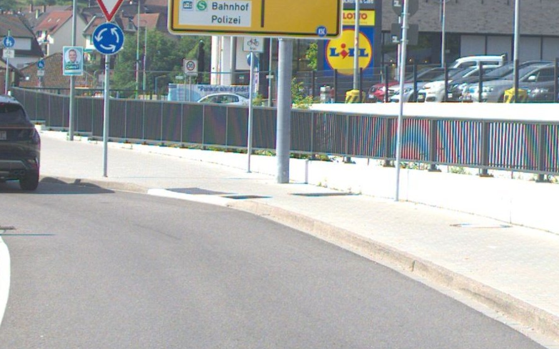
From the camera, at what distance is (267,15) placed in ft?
126

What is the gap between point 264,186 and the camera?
36.2m

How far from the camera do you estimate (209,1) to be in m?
38.4

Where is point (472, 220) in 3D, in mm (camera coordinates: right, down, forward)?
(2482, 588, 27463)

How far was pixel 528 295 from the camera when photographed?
1742 cm

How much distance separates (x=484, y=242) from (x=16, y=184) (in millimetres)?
15417

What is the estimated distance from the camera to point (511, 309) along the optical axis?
57.5 ft

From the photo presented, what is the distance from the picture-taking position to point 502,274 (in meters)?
19.6

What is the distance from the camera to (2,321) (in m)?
16.4

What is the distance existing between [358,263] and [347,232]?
14.1ft

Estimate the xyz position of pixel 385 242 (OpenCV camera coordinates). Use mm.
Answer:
(1200, 762, 24221)

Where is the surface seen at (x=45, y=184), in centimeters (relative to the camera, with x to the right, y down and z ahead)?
(-402, 17, 3708)

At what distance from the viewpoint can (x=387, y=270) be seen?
21.3 meters

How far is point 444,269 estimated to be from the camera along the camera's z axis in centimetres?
2097
